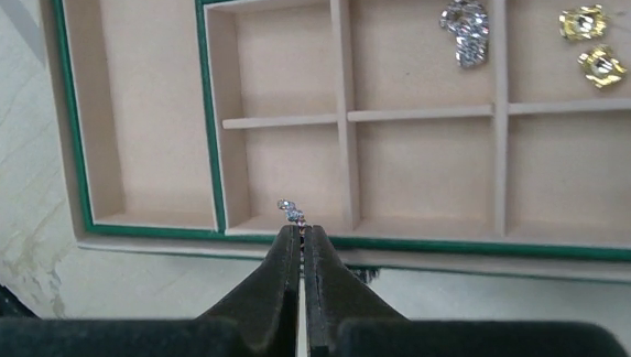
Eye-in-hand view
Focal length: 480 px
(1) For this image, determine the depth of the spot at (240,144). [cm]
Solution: The depth is 18cm.
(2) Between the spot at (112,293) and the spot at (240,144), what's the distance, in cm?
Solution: I'd say 16cm.
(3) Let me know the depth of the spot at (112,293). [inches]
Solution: Its depth is about 11in.
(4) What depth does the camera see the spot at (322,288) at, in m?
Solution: The depth is 0.09m.
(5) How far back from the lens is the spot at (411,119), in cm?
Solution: I'd estimate 16cm.
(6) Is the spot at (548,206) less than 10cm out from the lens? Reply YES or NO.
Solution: NO.
